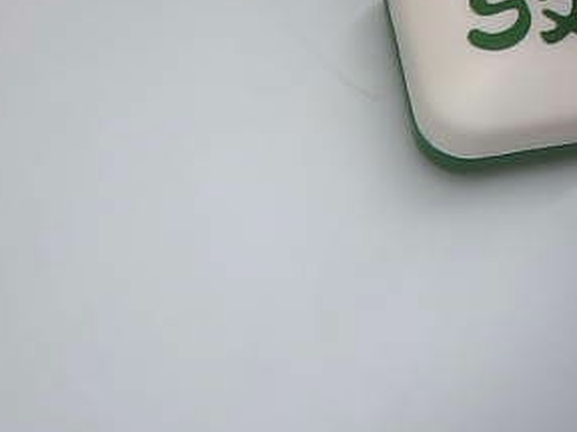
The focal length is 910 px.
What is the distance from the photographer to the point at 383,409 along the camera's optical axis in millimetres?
345

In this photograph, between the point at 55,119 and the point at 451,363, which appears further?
the point at 55,119

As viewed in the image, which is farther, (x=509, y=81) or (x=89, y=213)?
(x=89, y=213)

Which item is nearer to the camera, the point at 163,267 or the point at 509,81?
the point at 509,81

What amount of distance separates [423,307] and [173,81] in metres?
0.148

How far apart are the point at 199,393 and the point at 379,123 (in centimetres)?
13.7

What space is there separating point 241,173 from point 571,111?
134 mm

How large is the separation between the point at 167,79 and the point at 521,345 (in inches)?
7.39

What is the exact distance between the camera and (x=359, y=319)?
0.357 meters

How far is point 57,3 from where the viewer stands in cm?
41.8

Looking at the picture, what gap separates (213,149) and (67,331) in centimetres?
9.7

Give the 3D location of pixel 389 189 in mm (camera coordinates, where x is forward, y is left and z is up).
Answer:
(377, -42, 11)

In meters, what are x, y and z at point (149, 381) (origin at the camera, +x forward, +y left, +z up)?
(0.352, 0.054, -0.064)

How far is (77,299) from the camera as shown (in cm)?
36.6

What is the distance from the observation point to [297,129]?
0.389 m

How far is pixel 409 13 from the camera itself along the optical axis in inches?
13.69

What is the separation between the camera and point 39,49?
41.0 centimetres

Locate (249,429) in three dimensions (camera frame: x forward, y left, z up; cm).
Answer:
(34.4, 1.5, -8.1)

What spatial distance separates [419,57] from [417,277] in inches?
3.42

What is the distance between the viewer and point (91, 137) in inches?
15.46

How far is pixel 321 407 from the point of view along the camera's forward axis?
34.6 centimetres
